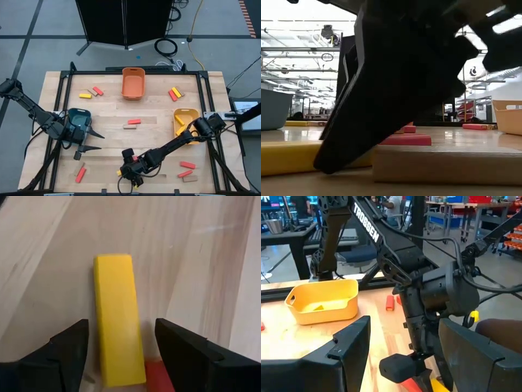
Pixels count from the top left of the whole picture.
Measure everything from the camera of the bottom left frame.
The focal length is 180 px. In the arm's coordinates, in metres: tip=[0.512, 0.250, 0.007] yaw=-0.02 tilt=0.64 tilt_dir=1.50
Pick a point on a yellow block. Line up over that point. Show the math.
Yellow block: at (118, 320)
Spot straight below the gripper: (123, 324)
Gap right in the picture ≈ -0.004 m
Gap up in the picture ≈ 0.000 m
Picture right, in the arm's axes = (cos(yaw), sin(yaw)) = (cos(-0.02), sin(-0.02)) = (1.000, -0.020)
Picture up, in the arm's axes = (-sin(yaw), cos(yaw)) = (0.020, 1.000)
Move = gap right × picture right + gap up × picture up = -0.004 × (1.000, -0.020) + 0.000 × (0.020, 1.000) = (-0.004, 0.000) m
New position = tip + move = (0.512, 0.250) + (-0.004, 0.000) = (0.508, 0.250) m
Distance to move = √((-0.004)² + 0.000²) = 0.004 m
Lined up before the move (within 0.02 m)? 0.004 < 0.02, so yes
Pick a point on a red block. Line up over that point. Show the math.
Red block: at (159, 375)
Spot straight below the gripper: (123, 324)
Gap right in the picture ≈ 0.020 m
Gap up in the picture ≈ -0.030 m
Picture right, in the arm's axes = (cos(yaw), sin(yaw)) = (cos(-0.02), sin(-0.02)) = (1.000, -0.020)
Picture up, in the arm's axes = (-sin(yaw), cos(yaw)) = (0.020, 1.000)
Move = gap right × picture right + gap up × picture up = 0.020 × (1.000, -0.020) + (-0.030) × (0.020, 1.000) = (0.019, -0.030) m
New position = tip + move = (0.512, 0.250) + (0.019, -0.030) = (0.531, 0.220) m
Distance to move = √(0.019² + (-0.030)²) = 0.036 m
Lined up before the move (within 0.02 m)? 0.036 ≥ 0.02, so no
